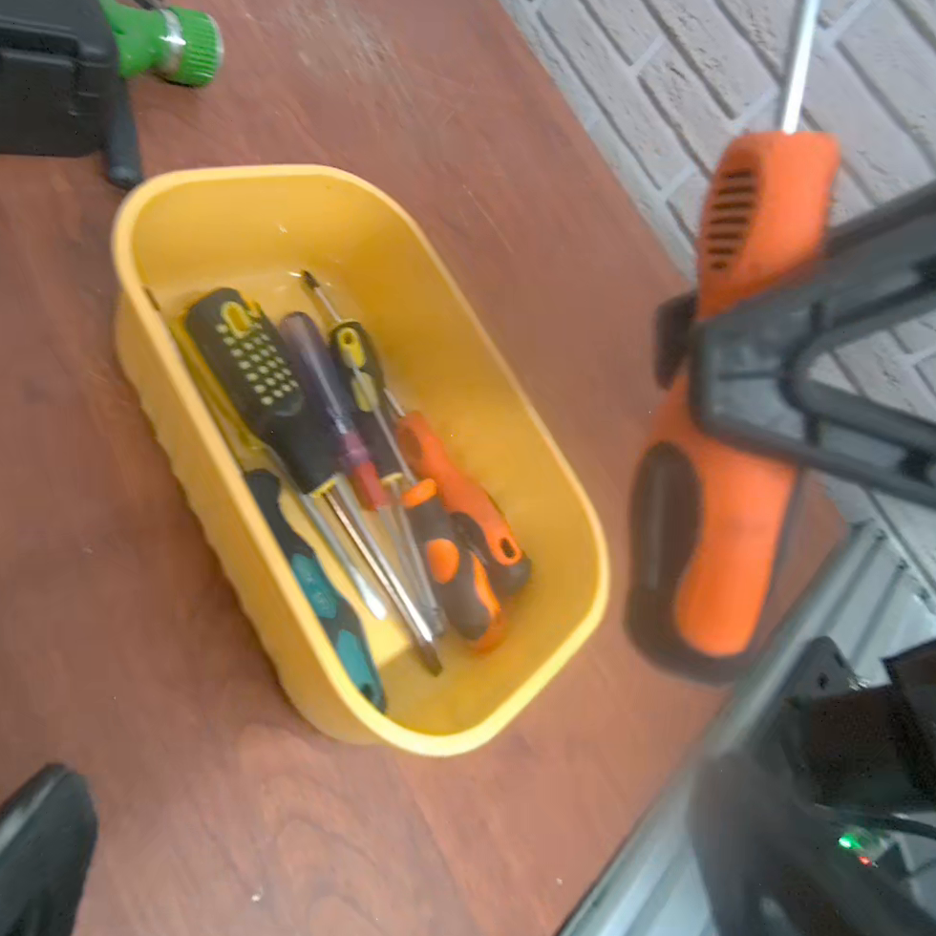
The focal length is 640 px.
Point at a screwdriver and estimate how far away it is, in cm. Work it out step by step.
Pixel: (238, 344)
Edge pixels: (208, 294), (441, 670)
Size in the image = sqrt((441 - 208)^2 + (670 - 294)^2) = 442 px
Physical size: about 18.6 cm
Distance = focal length * physical size / size in the image = 640 * 18.6 / 442 = 26.9 cm
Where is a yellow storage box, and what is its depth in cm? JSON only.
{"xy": [213, 228], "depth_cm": 30.3}
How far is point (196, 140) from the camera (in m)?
0.37
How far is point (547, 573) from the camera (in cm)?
31.1
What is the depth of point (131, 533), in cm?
25.6
